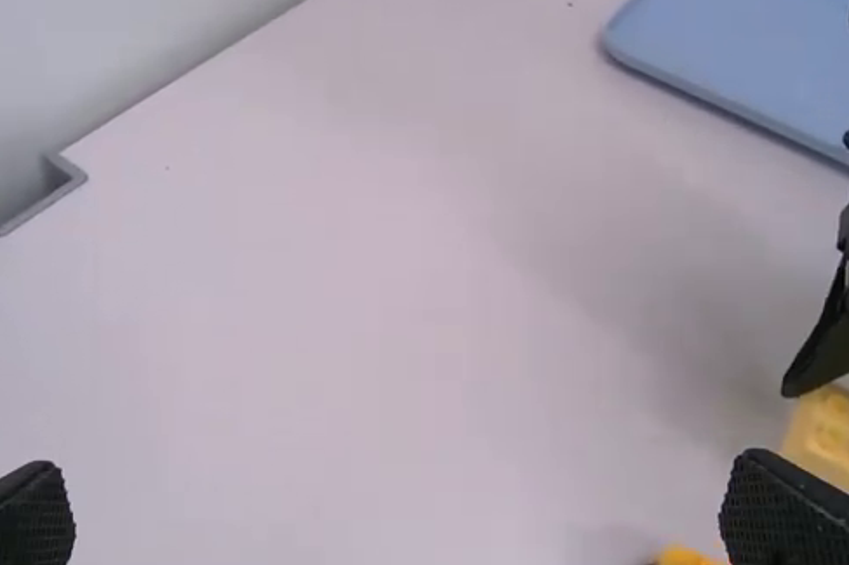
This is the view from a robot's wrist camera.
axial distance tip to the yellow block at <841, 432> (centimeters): 15.3
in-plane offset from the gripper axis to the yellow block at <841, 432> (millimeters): right: 190, then down: 124
